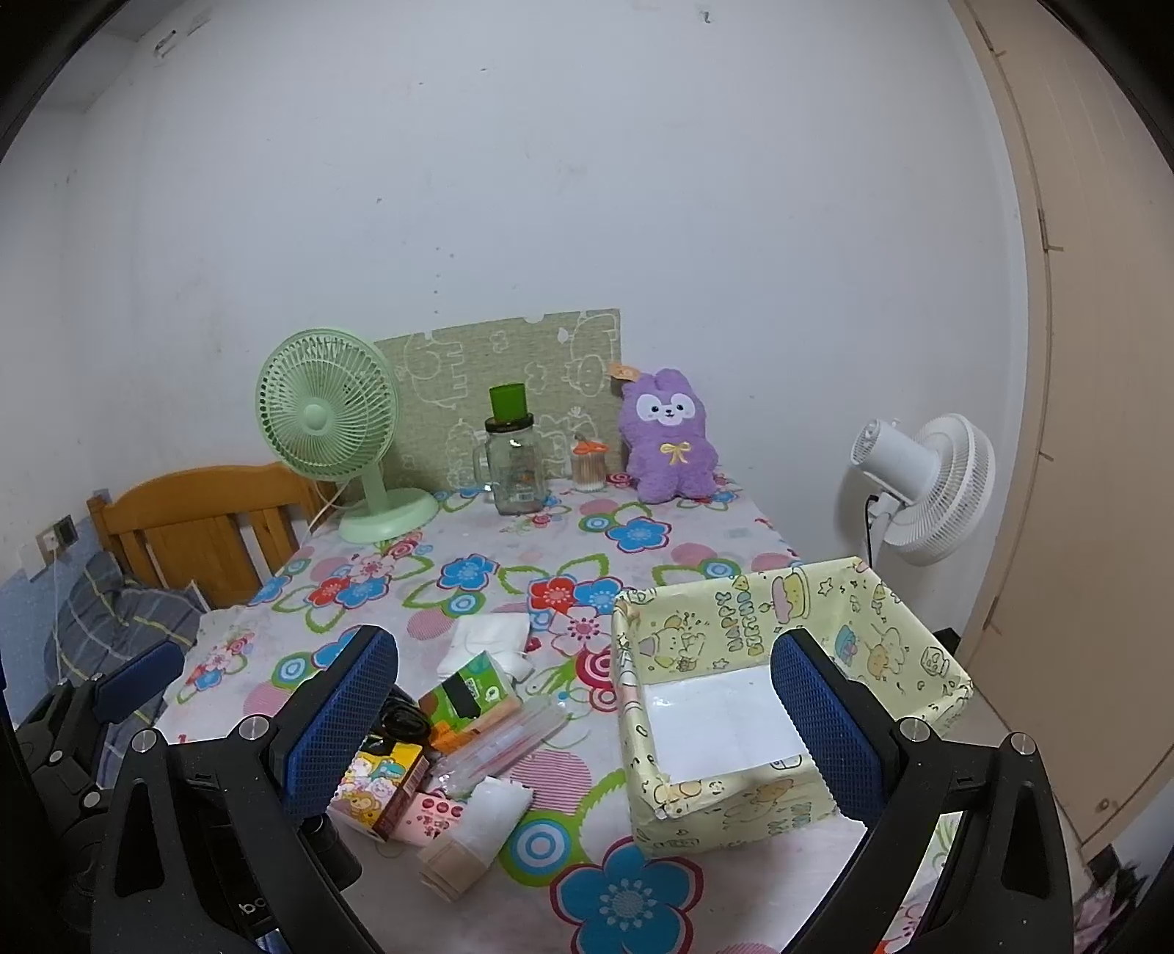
With respect to the white fan located at (935, 478), what is the relative position of the purple plush bunny located at (662, 415) along the camera's left/right, up/down and forward/back axes? Answer in m. -> Left by 0.484 m, up by 0.089 m and forward by 0.060 m
is the purple plush bunny farther from the camera than the yellow-green party box located at (719, 766) or closer? one word please -> Farther
Hey, can you tell me if the purple plush bunny is narrower than 0.05 m? -> No
The white fan remains still. In the picture, must the yellow-green party box located at (719, 766) travel down or up to get to it? -> Up
Measured against the white fan, does the yellow-green party box located at (719, 766) sit left or right in the frame? -> Left
